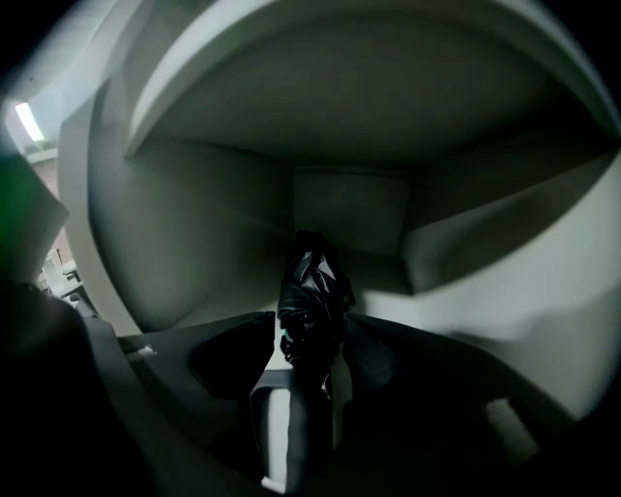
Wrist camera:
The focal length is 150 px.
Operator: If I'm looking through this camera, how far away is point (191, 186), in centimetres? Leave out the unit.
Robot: 13.1
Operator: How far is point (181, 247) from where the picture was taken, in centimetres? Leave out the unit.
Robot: 13.4
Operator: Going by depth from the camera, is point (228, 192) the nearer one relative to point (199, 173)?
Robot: No.
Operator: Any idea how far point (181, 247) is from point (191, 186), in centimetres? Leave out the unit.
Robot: 6.8
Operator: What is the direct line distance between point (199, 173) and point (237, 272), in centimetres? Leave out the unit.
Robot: 15.5
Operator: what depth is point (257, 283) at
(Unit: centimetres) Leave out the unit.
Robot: 21.9
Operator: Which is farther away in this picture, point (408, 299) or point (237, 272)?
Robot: point (237, 272)
